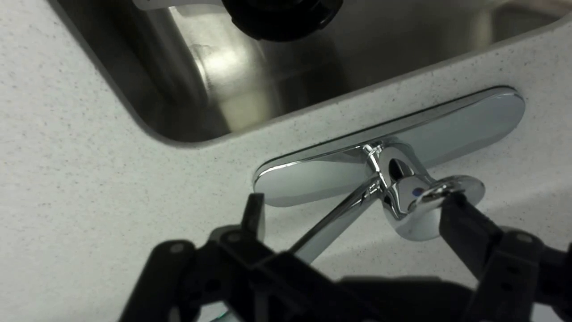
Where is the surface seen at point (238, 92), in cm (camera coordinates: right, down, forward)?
(-5.8, -8.3, 38.9)

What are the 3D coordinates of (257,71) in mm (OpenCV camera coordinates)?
(-36, -107, 390)

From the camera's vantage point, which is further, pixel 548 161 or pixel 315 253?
pixel 548 161

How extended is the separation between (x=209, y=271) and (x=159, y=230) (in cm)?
25.4

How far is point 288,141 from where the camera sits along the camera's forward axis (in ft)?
0.961

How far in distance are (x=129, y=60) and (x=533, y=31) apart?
1.143 ft

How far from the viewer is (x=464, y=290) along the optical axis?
0.092m

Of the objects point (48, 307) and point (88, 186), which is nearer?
point (88, 186)

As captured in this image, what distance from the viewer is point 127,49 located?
31.0 cm

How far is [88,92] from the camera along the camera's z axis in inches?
9.48

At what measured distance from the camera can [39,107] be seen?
24.3 centimetres

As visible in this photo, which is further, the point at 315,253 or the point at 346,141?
the point at 346,141

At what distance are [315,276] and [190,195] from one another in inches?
9.81

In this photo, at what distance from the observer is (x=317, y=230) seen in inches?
9.54

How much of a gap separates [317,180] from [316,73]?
0.148 m

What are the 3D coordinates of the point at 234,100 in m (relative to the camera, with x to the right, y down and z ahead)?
(-0.062, -0.072, 0.386)

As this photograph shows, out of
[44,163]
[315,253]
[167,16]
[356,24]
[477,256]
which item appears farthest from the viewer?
[356,24]

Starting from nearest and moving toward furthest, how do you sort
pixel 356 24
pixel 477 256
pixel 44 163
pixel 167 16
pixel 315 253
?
pixel 477 256, pixel 315 253, pixel 44 163, pixel 167 16, pixel 356 24

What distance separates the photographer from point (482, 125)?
29.3cm

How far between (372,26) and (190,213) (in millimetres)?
296

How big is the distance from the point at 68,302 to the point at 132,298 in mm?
404

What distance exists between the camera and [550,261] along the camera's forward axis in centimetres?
11.0

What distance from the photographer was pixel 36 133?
0.837ft
